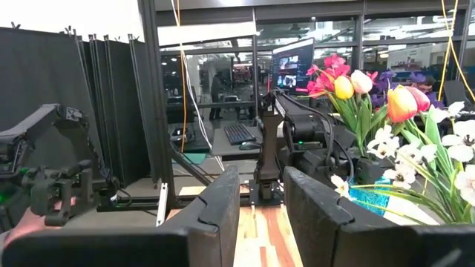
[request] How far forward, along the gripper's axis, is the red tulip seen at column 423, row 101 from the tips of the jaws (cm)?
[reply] Approximately 22.9cm
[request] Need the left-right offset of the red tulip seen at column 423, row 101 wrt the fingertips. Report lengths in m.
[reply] 0.239m right
